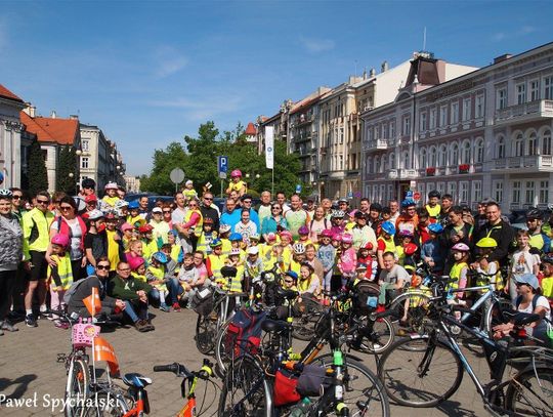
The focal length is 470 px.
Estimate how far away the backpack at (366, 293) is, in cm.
477.7
